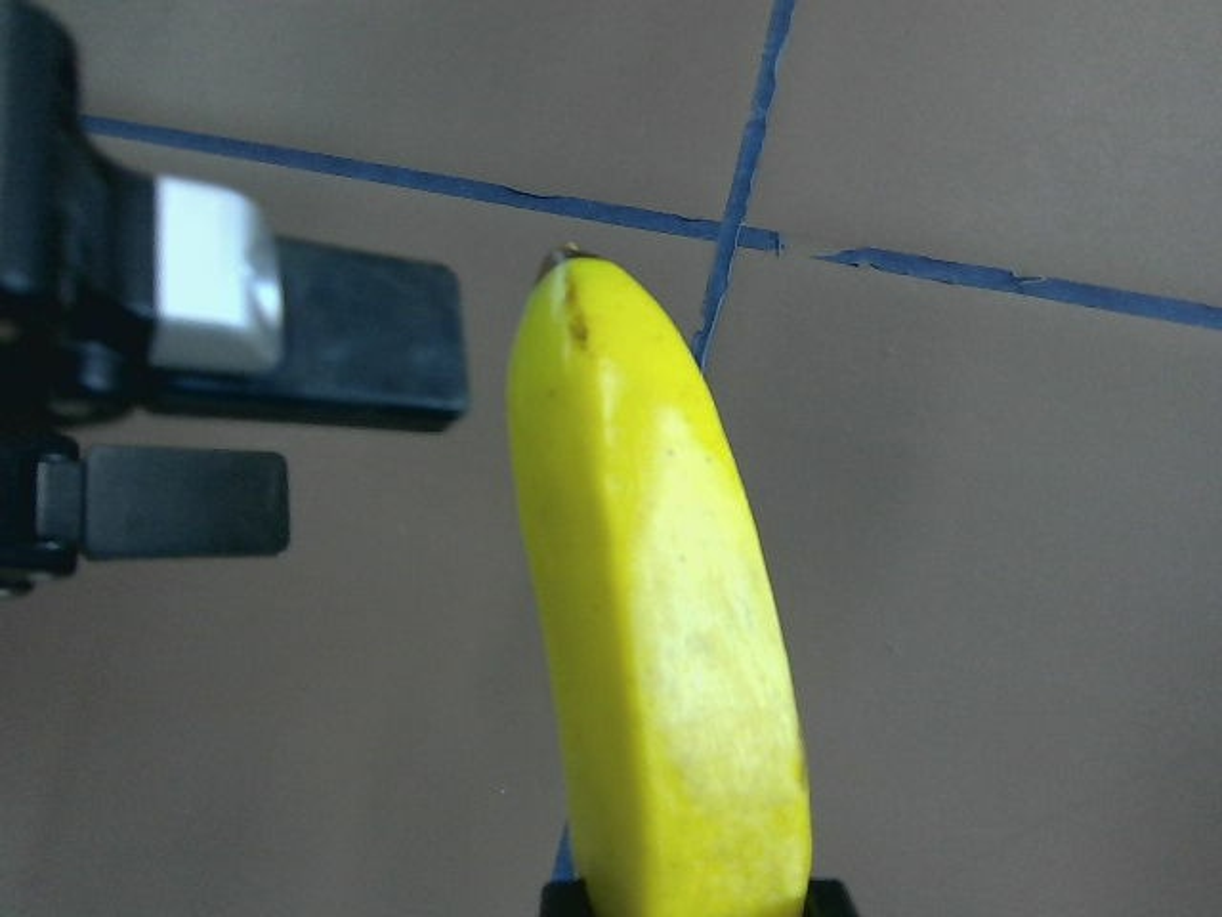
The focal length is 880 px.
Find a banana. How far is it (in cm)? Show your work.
Position in the image: (673, 688)
Edges: (539, 605), (764, 569)
Size in pixels = √((764 - 539)² + (605 - 569)²) = 228 px
True size ≈ 3.4 cm
Distance from the camera = focal length × true size / size in pixels = 880 × 3.4 / 228 = 13.1 cm
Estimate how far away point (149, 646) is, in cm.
42.1
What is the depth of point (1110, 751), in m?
0.344
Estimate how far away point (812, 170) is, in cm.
40.6
